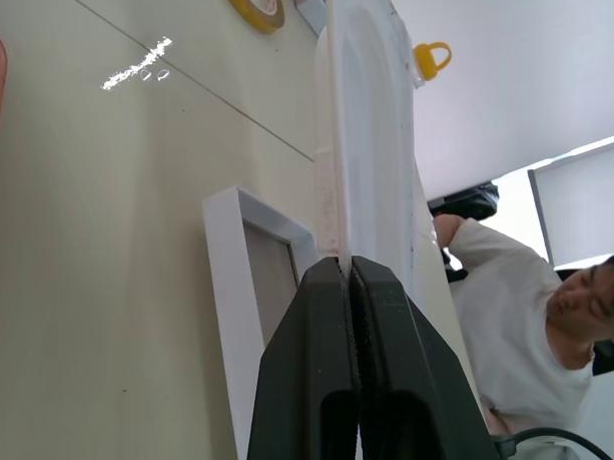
Of pixel 198,117 and pixel 191,427, the more remote from the camera is pixel 198,117.
Along the camera's viewing axis, pixel 5,56 is 13.6 centimeters out.
Between pixel 443,353 and pixel 237,154, the one that comes first in depth is pixel 443,353.
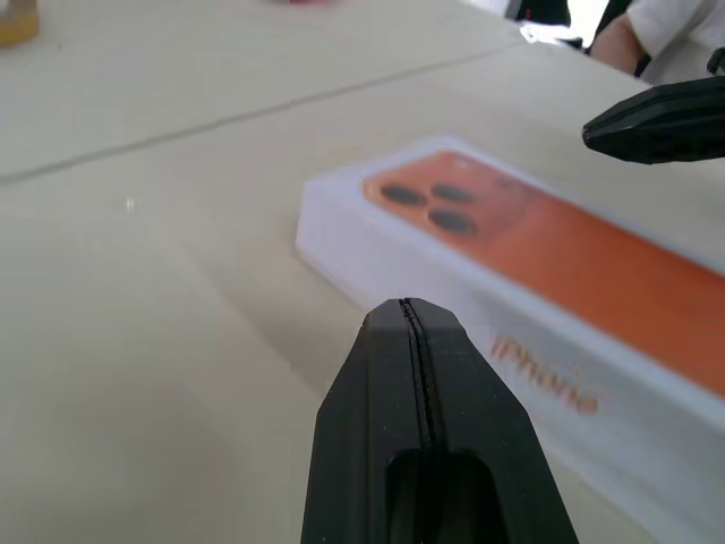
Of pixel 596,138 and pixel 496,260, the more remote from the camera is pixel 596,138.
Along the camera's viewing axis, pixel 637,379 is 10.8 centimeters out.
Between pixel 239,321 and pixel 613,356, the one that comes first in depth is pixel 613,356.
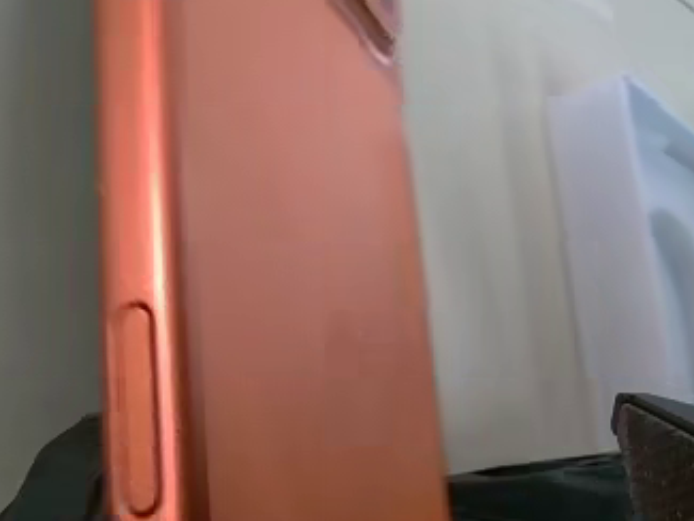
Of pixel 97,430 and pixel 438,515, the more remote from the camera is pixel 438,515.
Along the camera's viewing axis, pixel 381,99 is 14.8 centimeters out.
Between pixel 438,334 and pixel 549,317, the one that comes first in depth is pixel 438,334.
